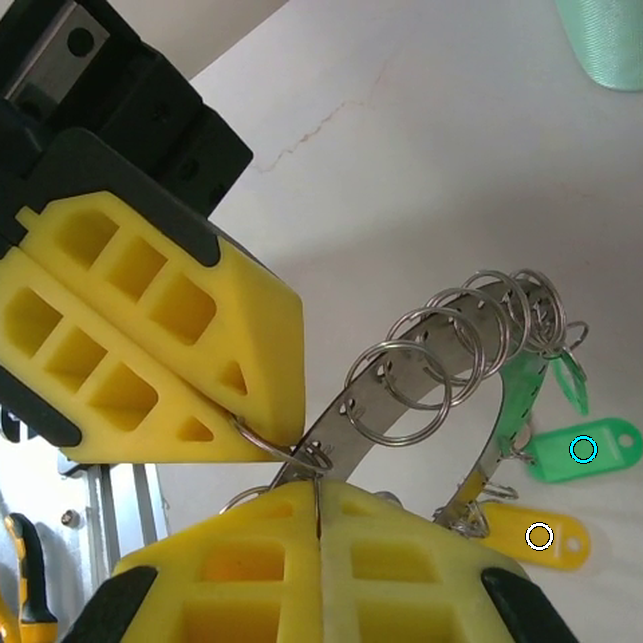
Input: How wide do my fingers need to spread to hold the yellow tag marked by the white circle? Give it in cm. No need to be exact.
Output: Approximately 2 centimetres
